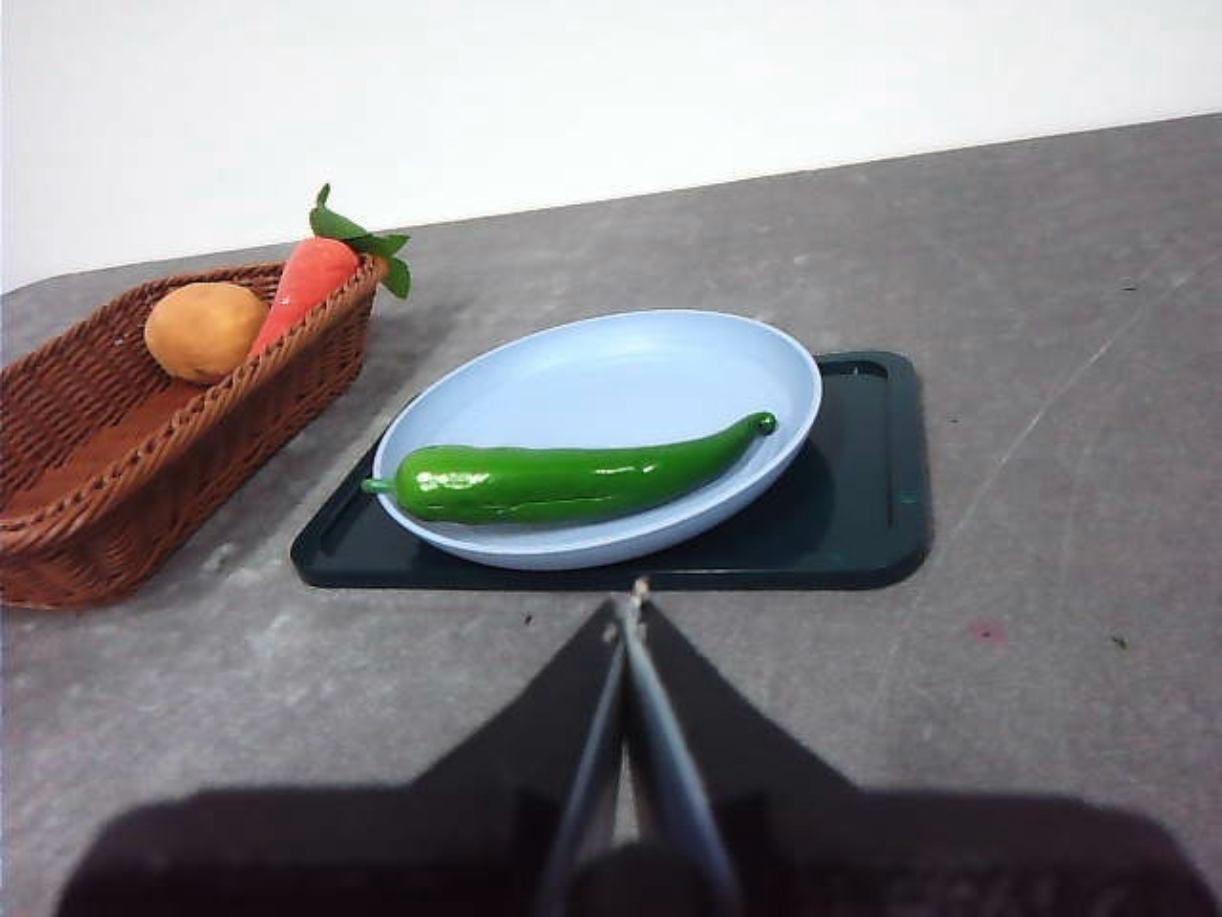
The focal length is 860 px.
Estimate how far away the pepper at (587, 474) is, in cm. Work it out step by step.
Physical size ≈ 13.7 cm
Edge pixels: (397, 494), (735, 460)
Size in pixels = sqrt((735 - 397)^2 + (494 - 460)^2) = 340 px
Distance = focal length * physical size / size in pixels = 860 * 13.7 / 340 = 34.7 cm
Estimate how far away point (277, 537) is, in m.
0.406
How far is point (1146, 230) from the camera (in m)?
0.485
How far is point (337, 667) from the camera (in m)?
0.323
